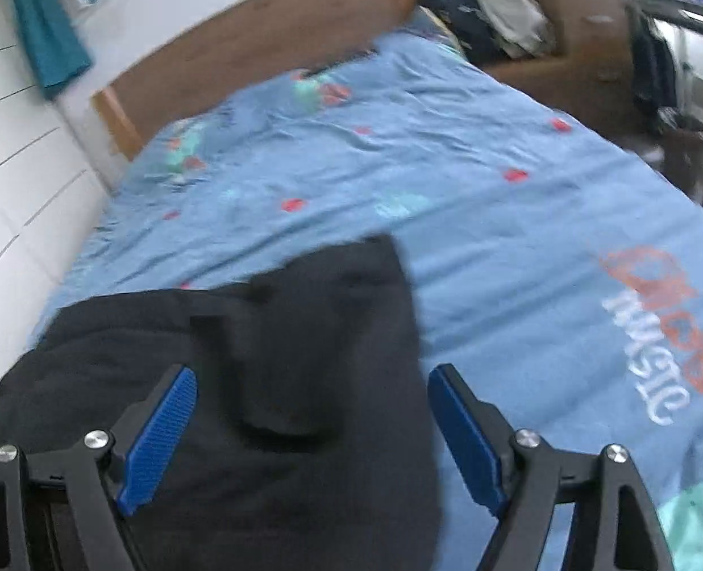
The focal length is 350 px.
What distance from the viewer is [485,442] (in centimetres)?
7.6

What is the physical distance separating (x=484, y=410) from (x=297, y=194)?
0.596m

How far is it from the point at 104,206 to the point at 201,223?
4.352 feet

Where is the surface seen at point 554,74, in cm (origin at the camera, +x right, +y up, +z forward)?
(83.3, 80.8, 103.0)

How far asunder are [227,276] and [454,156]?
0.421 meters

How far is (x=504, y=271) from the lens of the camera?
0.348 m

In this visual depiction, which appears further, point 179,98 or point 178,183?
point 179,98

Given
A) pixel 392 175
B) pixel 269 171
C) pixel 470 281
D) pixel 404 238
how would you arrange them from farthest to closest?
1. pixel 269 171
2. pixel 392 175
3. pixel 404 238
4. pixel 470 281

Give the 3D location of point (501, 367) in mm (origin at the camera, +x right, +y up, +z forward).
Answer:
(129, -70, 275)

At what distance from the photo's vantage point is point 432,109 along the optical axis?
2.420 ft

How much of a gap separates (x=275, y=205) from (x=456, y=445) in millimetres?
601

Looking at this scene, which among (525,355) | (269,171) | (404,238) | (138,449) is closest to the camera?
(138,449)

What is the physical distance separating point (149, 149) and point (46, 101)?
0.827m

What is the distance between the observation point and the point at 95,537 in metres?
0.036

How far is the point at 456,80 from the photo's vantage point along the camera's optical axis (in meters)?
0.851

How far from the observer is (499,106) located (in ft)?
2.172

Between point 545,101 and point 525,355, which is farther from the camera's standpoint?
point 545,101

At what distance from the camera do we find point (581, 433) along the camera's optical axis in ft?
0.680

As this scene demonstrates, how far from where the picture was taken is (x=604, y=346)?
24.5cm

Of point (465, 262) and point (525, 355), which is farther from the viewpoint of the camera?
point (465, 262)

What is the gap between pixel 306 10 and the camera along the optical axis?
3.610 feet

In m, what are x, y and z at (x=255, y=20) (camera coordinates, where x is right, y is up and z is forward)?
(-0.363, 1.092, 1.104)

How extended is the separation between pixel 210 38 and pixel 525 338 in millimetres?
1559
